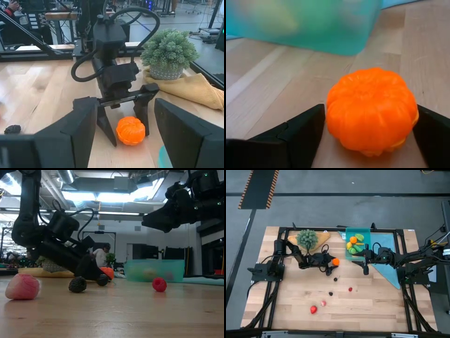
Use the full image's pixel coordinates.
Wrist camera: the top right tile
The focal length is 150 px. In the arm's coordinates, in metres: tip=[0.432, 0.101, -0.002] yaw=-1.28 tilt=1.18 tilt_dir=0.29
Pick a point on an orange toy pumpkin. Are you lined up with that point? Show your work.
Orange toy pumpkin: at (370, 109)
Spot straight below the gripper: (368, 111)
Gap right in the image: about -0.003 m
Gap up in the image: about -0.025 m
Image right, in the arm's axes = (cos(yaw), sin(yaw)) = (cos(-1.28), sin(-1.28)) = (0.287, -0.958)
Image up, in the arm's axes = (-sin(yaw), cos(yaw)) = (0.958, 0.287)
Move = gap right * image right + gap up * image up = -0.003 * (0.287, -0.958) + (-0.025) * (0.958, 0.287) = (-0.025, -0.004) m
Target = tip + move = (0.432, 0.101) + (-0.025, -0.004) = (0.407, 0.097) m
Length of the move = sqrt((-0.025)^2 + (-0.004)^2) = 0.025 m
Lined up (within 0.02 m)? 0.025 >= 0.02, so no
